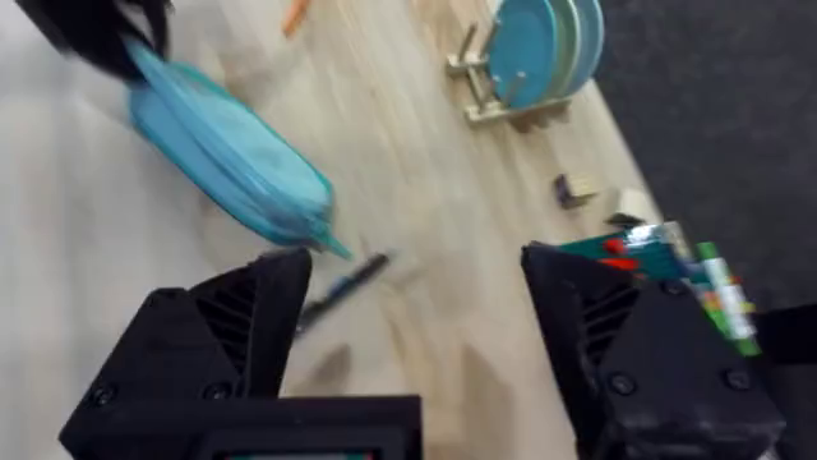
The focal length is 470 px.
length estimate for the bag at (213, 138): 8.9 inches
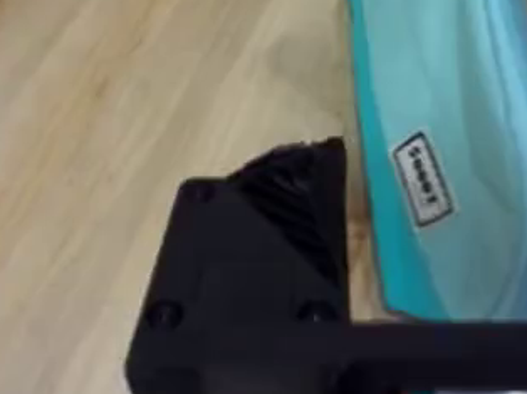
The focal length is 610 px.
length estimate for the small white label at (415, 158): 1.2 inches
